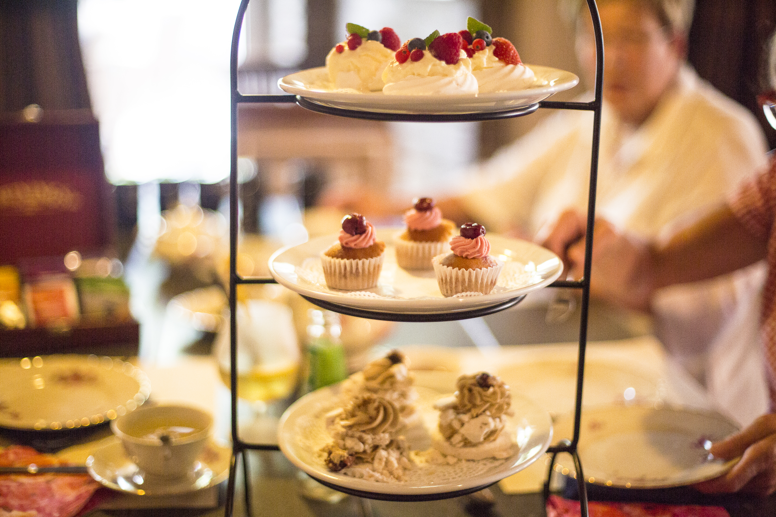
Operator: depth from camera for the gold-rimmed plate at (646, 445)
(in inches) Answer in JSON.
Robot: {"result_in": 38.5}
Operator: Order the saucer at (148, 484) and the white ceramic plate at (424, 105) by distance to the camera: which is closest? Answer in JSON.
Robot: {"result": "white ceramic plate"}
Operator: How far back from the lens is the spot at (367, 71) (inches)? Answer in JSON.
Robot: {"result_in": 31.7}
